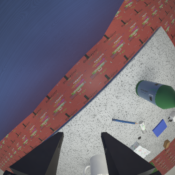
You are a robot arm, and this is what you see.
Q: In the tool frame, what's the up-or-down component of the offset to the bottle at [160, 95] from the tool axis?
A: up by 0.019 m
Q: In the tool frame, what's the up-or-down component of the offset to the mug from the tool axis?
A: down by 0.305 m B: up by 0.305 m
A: A
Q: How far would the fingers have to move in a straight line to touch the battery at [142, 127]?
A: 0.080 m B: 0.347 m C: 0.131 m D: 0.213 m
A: B
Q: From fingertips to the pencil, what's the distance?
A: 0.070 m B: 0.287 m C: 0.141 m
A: B
